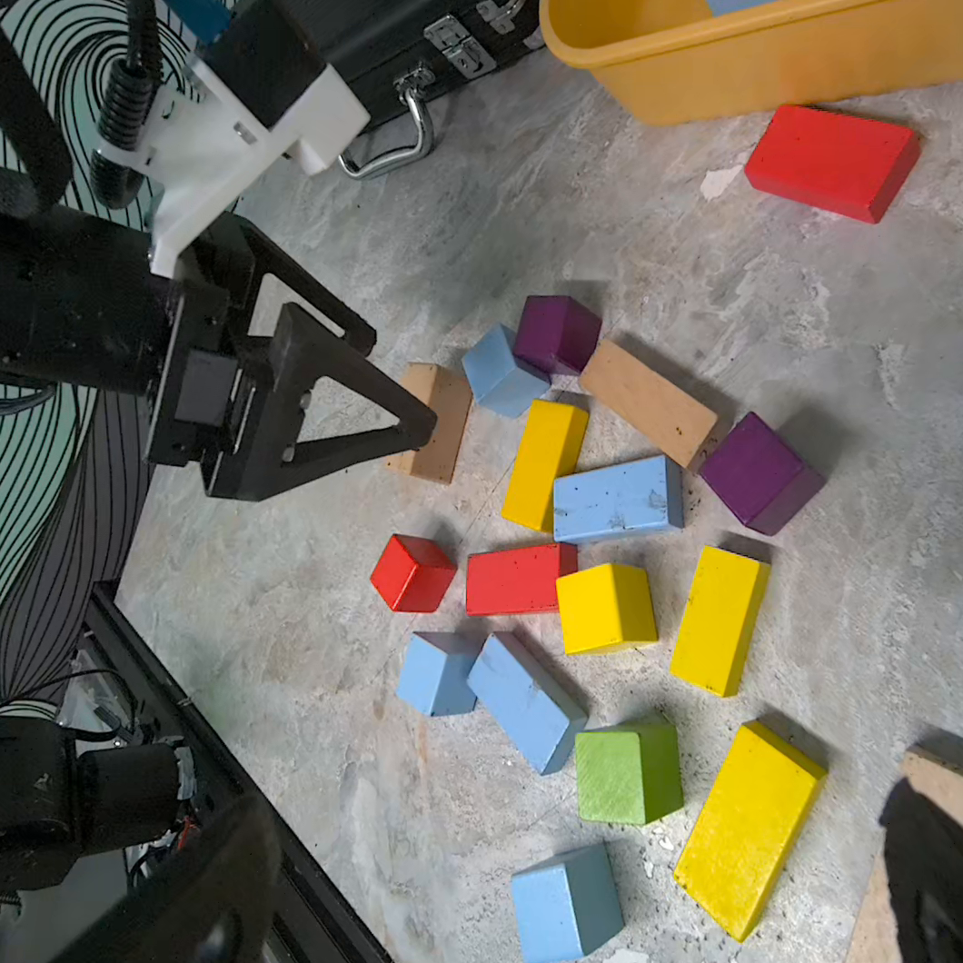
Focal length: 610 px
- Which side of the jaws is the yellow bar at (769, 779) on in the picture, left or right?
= right
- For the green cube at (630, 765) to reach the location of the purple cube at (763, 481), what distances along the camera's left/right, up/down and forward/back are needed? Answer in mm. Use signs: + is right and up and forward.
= [47, 99, -7]
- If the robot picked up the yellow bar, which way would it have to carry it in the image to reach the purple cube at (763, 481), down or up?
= up
